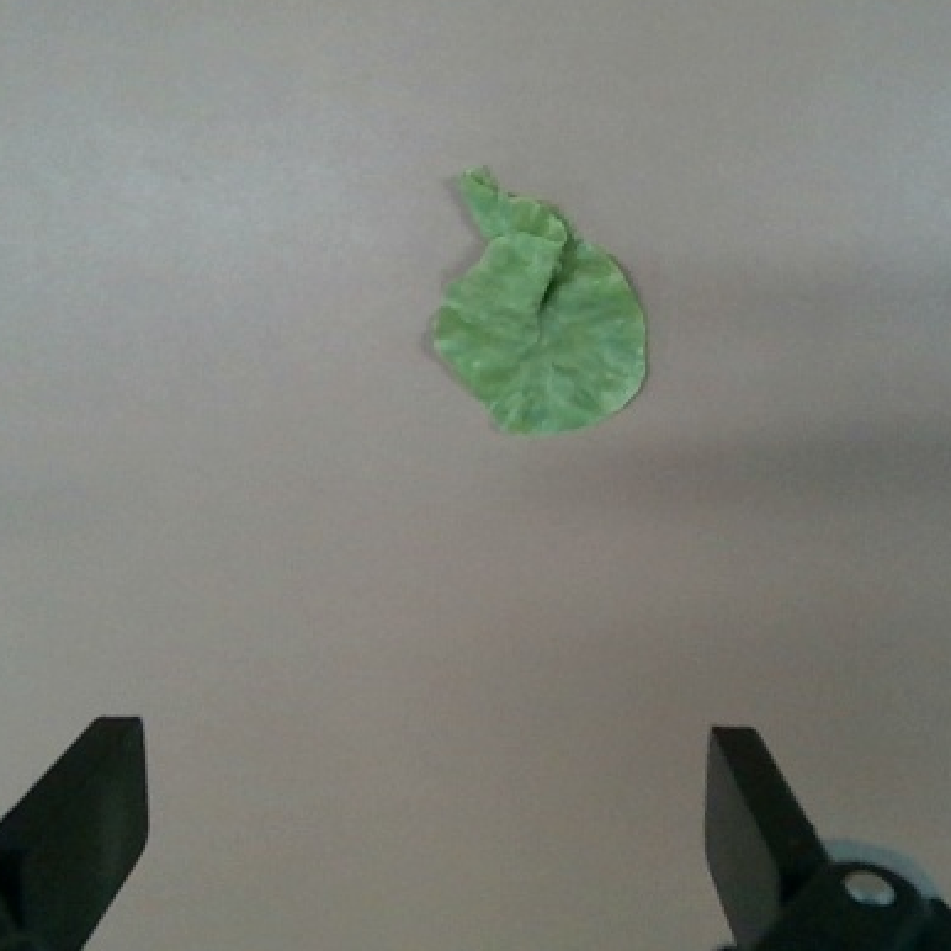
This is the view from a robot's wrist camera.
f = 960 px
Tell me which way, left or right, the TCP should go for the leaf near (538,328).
right
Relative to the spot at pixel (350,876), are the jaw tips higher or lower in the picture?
higher
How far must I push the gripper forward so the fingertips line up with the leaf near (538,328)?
approx. 358mm
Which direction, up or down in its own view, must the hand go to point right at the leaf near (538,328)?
up
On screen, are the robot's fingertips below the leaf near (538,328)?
yes
